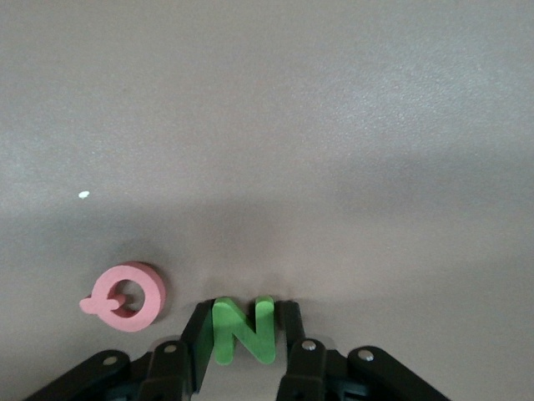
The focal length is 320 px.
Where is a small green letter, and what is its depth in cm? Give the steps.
Pixel: (230, 322)
Edge pixels: (214, 331), (274, 329)
Size in pixels = sqrt((274 - 214)^2 + (331 - 329)^2) = 60 px
Actual size ≈ 2.8 cm
Depth = focal length * actual size / size in pixels = 320 * 2.8 / 60 = 14.9 cm
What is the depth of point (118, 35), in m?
0.147
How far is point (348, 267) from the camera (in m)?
0.157
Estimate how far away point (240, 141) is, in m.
0.152
